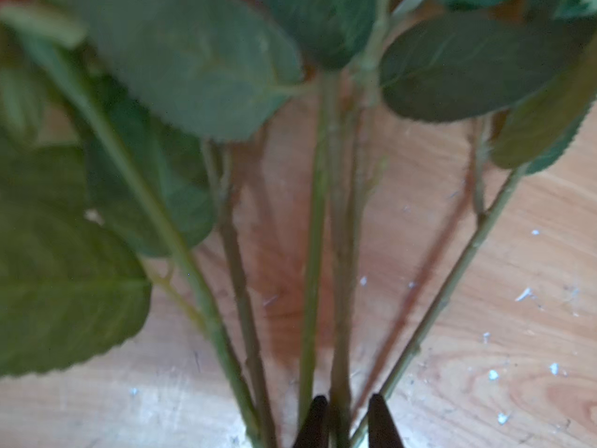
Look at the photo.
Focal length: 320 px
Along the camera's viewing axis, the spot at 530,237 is 11 cm out.
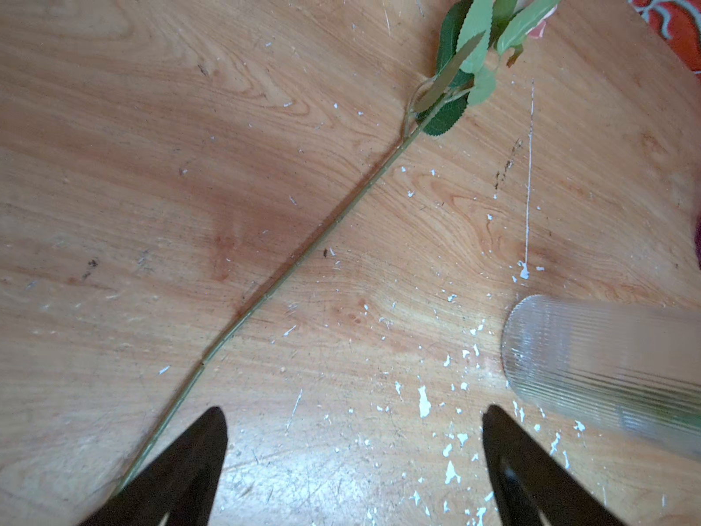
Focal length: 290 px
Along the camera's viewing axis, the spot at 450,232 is 23 cm out.
